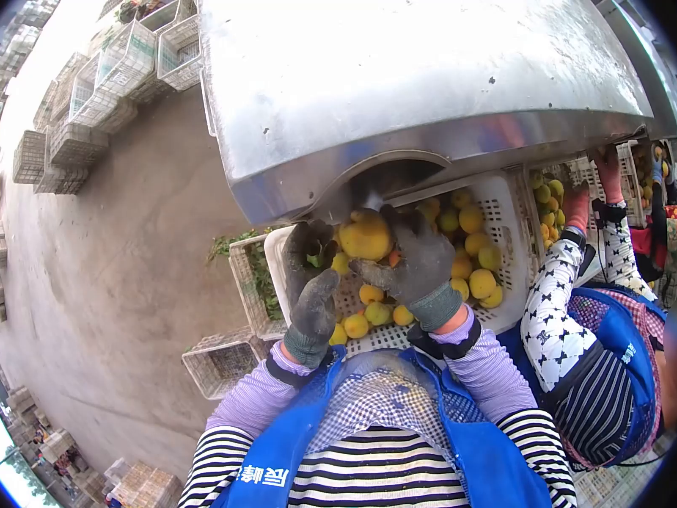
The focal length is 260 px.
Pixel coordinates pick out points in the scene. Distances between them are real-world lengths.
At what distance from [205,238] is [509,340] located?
5.330ft

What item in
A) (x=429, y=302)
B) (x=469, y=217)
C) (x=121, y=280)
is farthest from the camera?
(x=121, y=280)

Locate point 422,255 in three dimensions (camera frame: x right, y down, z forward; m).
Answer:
(0.089, 0.002, 0.263)

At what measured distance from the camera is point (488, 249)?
0.55 m

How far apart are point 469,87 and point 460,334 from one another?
0.27 metres

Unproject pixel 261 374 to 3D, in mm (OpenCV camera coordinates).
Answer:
(-103, 164, 312)

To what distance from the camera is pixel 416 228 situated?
27.9 centimetres

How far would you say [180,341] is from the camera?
1.70 meters

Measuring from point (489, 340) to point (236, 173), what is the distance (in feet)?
1.17

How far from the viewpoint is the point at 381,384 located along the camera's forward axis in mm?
247

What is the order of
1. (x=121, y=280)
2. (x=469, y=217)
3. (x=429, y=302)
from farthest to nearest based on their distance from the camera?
1. (x=121, y=280)
2. (x=469, y=217)
3. (x=429, y=302)

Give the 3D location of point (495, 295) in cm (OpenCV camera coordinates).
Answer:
(39.8, 10.3, 56.1)

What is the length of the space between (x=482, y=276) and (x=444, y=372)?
31.2 centimetres

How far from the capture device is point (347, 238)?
29.6 cm

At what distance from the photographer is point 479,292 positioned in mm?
547

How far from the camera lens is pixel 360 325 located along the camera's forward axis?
64.7 cm

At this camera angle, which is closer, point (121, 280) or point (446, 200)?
point (446, 200)

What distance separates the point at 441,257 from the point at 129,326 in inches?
87.69

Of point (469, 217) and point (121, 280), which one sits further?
point (121, 280)

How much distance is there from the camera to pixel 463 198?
0.61 m

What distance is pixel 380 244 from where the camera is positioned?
0.29 m

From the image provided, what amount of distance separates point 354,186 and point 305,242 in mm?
133
